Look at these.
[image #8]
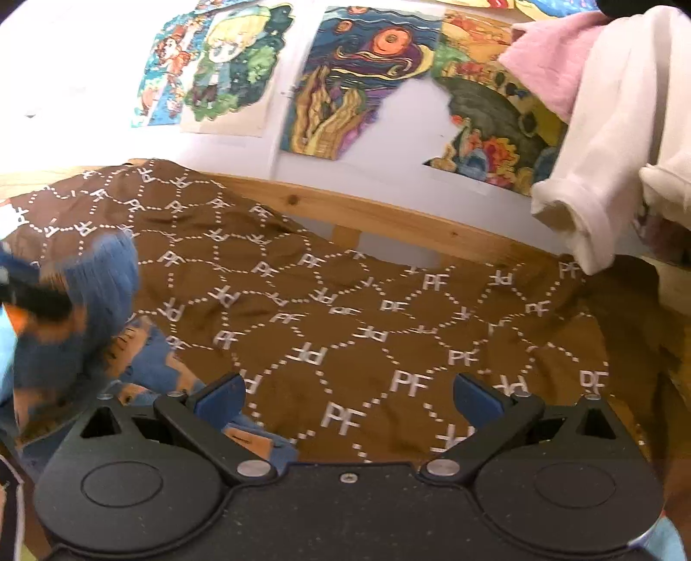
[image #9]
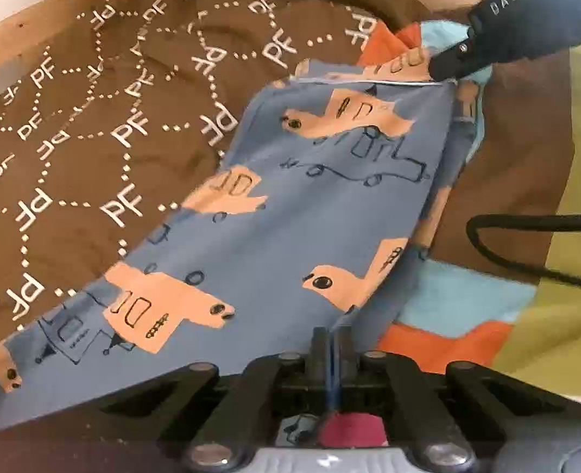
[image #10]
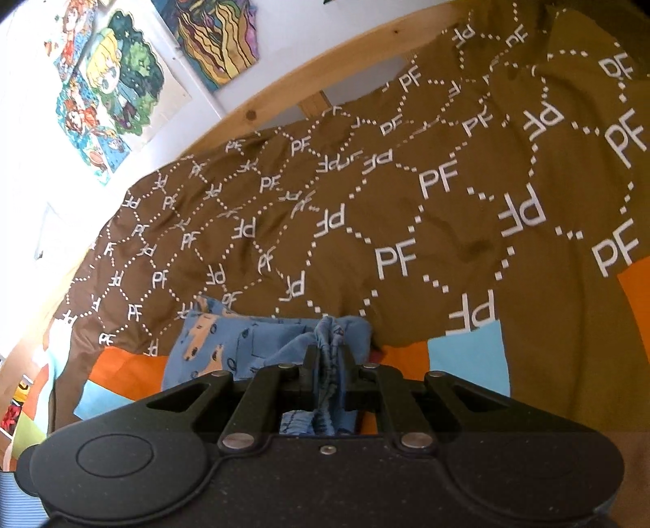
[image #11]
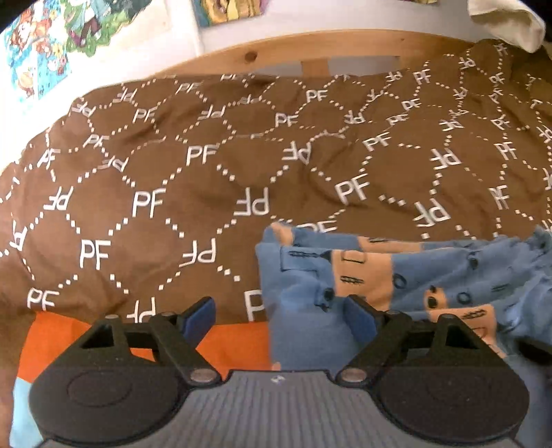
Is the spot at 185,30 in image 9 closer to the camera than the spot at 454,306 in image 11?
No
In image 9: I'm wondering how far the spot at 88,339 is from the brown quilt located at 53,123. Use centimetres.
Roughly 23.9 cm
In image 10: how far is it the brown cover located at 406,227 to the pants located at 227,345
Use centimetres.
Roughly 15.6 cm
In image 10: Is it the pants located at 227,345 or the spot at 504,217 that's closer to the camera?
The spot at 504,217
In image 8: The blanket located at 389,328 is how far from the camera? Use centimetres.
Roughly 36.3 cm
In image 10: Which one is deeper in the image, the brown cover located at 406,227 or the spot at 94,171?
The spot at 94,171
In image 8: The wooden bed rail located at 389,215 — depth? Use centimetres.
Roughly 52.3 cm
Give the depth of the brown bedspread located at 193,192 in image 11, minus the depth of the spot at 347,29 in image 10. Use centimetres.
-15.6 cm
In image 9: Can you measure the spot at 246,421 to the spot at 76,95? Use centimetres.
Roughly 41.4 cm
